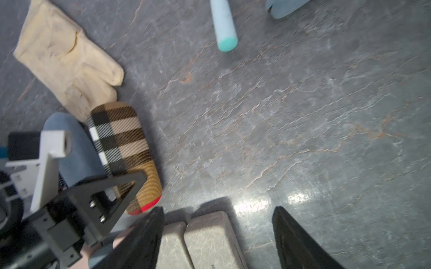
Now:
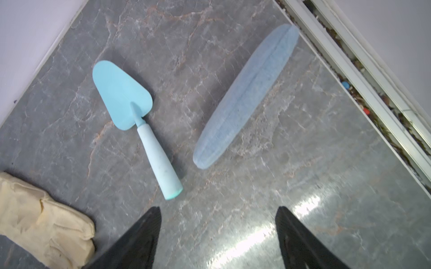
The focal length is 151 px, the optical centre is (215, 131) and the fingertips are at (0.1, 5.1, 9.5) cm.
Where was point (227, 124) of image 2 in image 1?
out of view
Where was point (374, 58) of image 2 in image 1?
out of view
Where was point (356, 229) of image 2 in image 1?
[400, 138]
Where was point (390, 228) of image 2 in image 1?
out of view
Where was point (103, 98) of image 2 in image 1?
out of view
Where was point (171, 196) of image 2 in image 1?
[225, 45]
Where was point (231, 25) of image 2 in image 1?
out of view
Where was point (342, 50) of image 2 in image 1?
out of view
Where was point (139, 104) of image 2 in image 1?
out of view
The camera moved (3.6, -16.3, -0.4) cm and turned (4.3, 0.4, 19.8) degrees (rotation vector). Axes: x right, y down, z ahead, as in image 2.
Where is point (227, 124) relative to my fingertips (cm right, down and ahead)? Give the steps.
Same point in image 1: out of view, so can't triangulate
Estimated depth ≈ 14.5 cm
Right of the camera = (x - centre x) · depth / focal length = (227 - 215) · 14.5 / 151 = 1.2 cm
Down from the camera = (y - centre y) · depth / focal length = (124 - 131) · 14.5 / 151 = -0.7 cm
Offset = (right, down, depth) - fingertips = (1.2, -0.7, 14.5) - (0.1, 5.1, 9.5) = (1.1, -5.8, 5.0) cm
Is that point where the fingertips would close? no
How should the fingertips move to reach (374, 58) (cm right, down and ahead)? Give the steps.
Same point in image 1: out of view, so can't triangulate
Estimated depth ≈ 16.2 cm
Right of the camera ≈ 17.1 cm
Down from the camera ≈ -7.2 cm
Offset = (right, down, depth) - fingertips = (17.1, -7.2, 16.2) - (0.1, 5.1, 9.5) = (17.0, -12.3, 6.7) cm
Is that point where the fingertips would close? no
